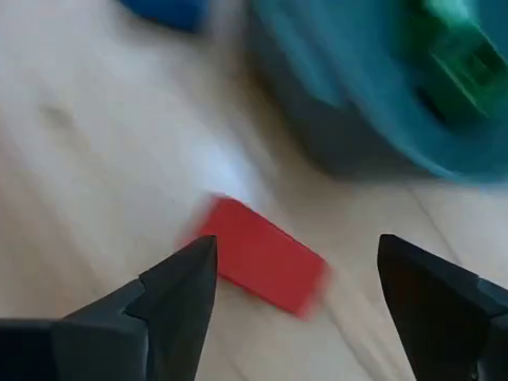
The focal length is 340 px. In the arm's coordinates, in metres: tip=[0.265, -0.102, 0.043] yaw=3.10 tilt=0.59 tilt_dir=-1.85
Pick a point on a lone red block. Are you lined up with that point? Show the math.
Lone red block: at (259, 257)
Where the gripper would land: (275, 253)
Offset right in the image ~ -0.007 m
Offset up in the image ~ -0.002 m
Image right, in the arm's axes = (cos(yaw), sin(yaw)) = (cos(3.10), sin(3.10)) = (-0.999, 0.042)
Image up, in the arm's axes = (-sin(yaw), cos(yaw)) = (-0.042, -0.999)
Move = offset right * image right + offset up * image up = -0.007 * (-0.999, 0.042) + (-0.002) * (-0.042, -0.999) = (0.007, 0.002) m
Goal = tip + move = (0.265, -0.102) + (0.007, 0.002) = (0.272, -0.100) m
Distance to move = sqrt(0.007**2 + 0.002**2) = 0.007 m
Lined up (within 0.02 m)? 0.007 < 0.02, so yes
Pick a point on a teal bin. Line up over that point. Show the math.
Teal bin: at (418, 95)
Where the gripper would land: (275, 253)
Offset right in the image ~ 0.076 m
Offset up in the image ~ 0.080 m
Image right, in the arm's axes = (cos(yaw), sin(yaw)) = (cos(3.10), sin(3.10)) = (-0.999, 0.042)
Image up, in the arm's axes = (-sin(yaw), cos(yaw)) = (-0.042, -0.999)
Move = offset right * image right + offset up * image up = 0.076 * (-0.999, 0.042) + 0.080 * (-0.042, -0.999) = (-0.079, -0.077) m
Goal = tip + move = (0.265, -0.102) + (-0.079, -0.077) = (0.186, -0.179) m
Distance to move = sqrt((-0.079)**2 + (-0.077)**2) = 0.110 m
Already lined up (within 0.02 m)? 0.110 >= 0.02, so no
